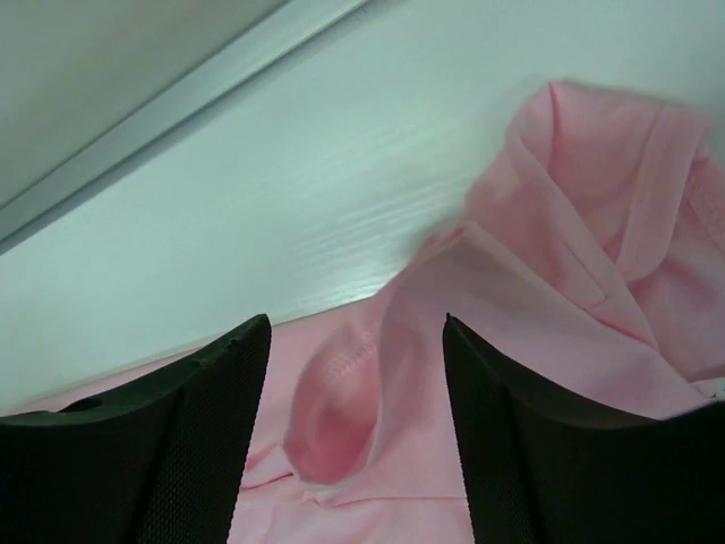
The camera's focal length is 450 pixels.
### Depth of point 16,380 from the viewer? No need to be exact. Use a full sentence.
Along the camera's viewing axis, point 16,380 is 364 mm out.

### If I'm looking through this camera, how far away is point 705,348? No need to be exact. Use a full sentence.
Point 705,348 lies at roughly 155 mm from the camera.

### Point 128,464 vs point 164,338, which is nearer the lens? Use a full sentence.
In this photo, of point 128,464 and point 164,338, the one closer to the camera is point 128,464.

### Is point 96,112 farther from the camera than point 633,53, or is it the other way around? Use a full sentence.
Comparing point 96,112 with point 633,53, the object at greater depth is point 96,112.

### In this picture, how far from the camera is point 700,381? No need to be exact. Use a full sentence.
The z-distance from the camera to point 700,381 is 157 mm.

